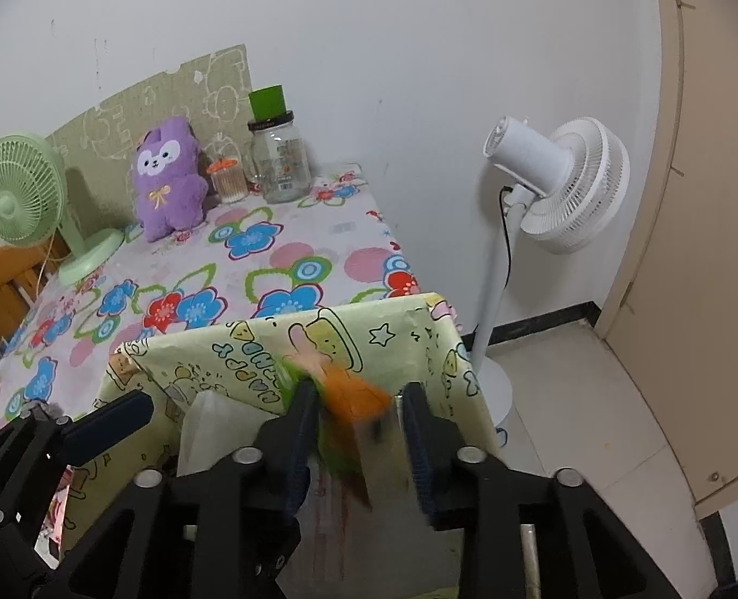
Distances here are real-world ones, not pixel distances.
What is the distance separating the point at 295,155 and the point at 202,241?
7.66 inches

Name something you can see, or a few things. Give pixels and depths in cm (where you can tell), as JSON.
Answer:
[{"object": "door", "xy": [726, 262]}, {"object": "yellow-green cartoon-print box", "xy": [387, 328], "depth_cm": 17.2}, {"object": "white pedestal fan", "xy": [554, 181], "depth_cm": 51.1}, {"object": "blurred orange-and-green packet", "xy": [354, 408]}, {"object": "purple plush", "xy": [168, 181], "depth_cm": 45.6}]

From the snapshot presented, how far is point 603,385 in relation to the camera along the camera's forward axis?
0.959m

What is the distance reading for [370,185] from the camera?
670 millimetres

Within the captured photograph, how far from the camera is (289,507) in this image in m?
0.065

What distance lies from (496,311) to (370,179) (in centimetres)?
46.1

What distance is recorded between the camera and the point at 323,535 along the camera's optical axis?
0.466ft

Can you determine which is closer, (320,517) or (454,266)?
(320,517)

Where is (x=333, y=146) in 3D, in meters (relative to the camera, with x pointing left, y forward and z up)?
(0.068, 0.602, 0.300)

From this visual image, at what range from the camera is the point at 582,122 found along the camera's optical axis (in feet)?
1.556

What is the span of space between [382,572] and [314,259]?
322 millimetres

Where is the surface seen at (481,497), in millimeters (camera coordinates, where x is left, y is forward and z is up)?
(-26, 63, -45)

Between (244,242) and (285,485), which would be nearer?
(285,485)

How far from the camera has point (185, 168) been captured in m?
0.472

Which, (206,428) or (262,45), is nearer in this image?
(206,428)

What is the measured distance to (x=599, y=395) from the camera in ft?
3.068

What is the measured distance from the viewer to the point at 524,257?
890 mm

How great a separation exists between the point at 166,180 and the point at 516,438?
1096mm
